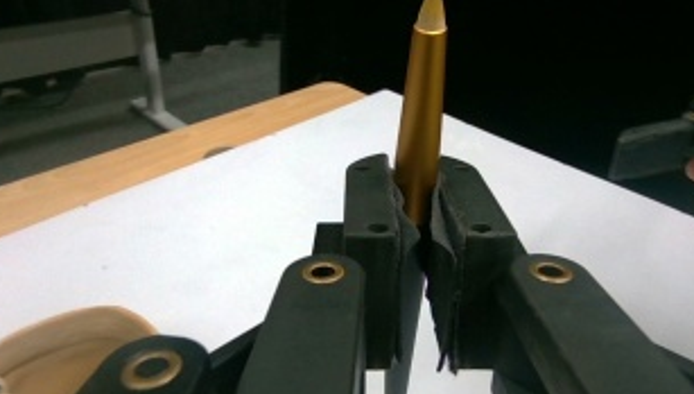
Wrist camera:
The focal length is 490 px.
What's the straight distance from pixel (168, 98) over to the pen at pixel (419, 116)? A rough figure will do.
2.08 m
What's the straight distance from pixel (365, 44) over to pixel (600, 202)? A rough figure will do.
0.96 m
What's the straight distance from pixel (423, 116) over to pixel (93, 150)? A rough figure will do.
1.80 m
